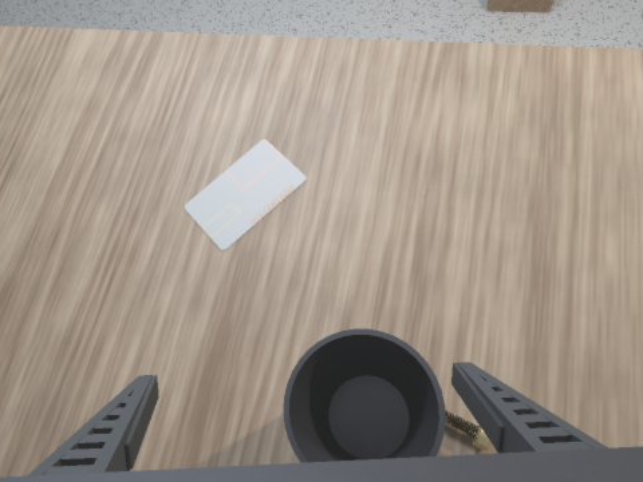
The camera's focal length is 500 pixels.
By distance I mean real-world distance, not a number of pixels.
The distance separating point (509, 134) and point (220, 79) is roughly 24.2cm.
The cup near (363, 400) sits 32.0cm from the camera.
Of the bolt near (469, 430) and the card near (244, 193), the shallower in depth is the bolt.
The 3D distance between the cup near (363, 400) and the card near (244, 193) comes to 17.8cm.
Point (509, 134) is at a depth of 38.1cm.
